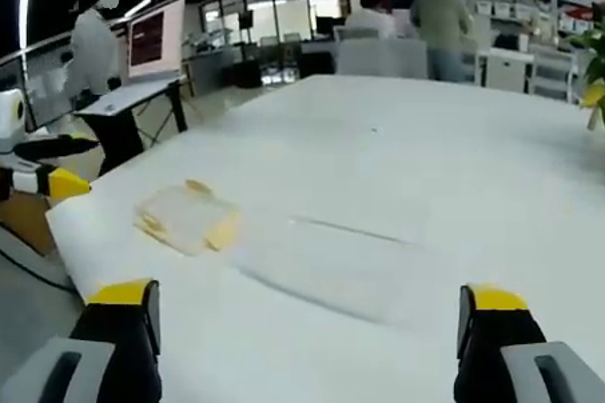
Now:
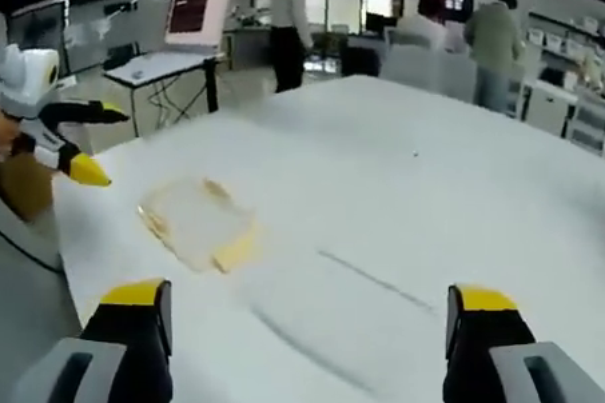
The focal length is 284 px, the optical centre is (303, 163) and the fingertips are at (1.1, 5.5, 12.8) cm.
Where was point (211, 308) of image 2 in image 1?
[211, 281]
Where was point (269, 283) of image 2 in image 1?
[259, 252]
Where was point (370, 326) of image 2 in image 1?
[362, 268]
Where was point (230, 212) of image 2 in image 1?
[215, 204]
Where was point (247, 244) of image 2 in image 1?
[235, 226]
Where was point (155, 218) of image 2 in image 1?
[149, 219]
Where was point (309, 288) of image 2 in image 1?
[297, 249]
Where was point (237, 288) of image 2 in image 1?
[232, 261]
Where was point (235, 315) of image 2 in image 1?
[234, 282]
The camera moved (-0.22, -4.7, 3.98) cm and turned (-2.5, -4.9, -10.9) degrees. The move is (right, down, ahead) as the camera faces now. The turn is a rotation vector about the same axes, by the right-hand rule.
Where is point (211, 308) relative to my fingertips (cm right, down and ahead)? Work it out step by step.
In image 1: (211, 281)
Lens distortion: too large to triangulate
Depth by eye ≈ 24.0 cm
Right of the camera ≈ -9.0 cm
Down from the camera ≈ 14.3 cm
Offset = (right, down, depth) − fingertips = (-9.0, 14.3, 24.0) − (1.1, 5.5, 12.8) = (-10.1, 8.8, 11.2) cm
Between the fingers? no
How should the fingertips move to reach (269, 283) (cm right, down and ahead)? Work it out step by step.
In image 1: (259, 252)
Lens distortion: too large to triangulate
Depth by eye ≈ 27.3 cm
Right of the camera ≈ -3.6 cm
Down from the camera ≈ 12.5 cm
Offset = (right, down, depth) − fingertips = (-3.6, 12.5, 27.3) − (1.1, 5.5, 12.8) = (-4.7, 7.0, 14.5) cm
Between the fingers? no
